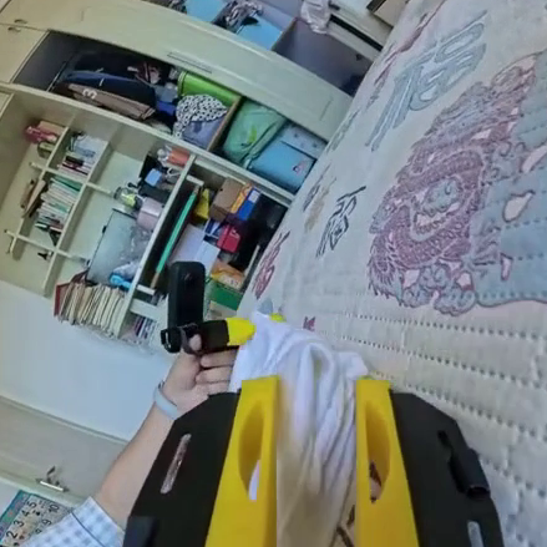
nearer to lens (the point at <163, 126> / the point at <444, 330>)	point at <444, 330>
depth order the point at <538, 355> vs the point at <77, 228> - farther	point at <77, 228>
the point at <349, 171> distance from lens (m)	0.312
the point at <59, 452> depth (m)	1.666
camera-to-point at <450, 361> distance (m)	0.099
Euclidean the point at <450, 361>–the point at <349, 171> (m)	0.244
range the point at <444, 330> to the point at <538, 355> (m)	0.040
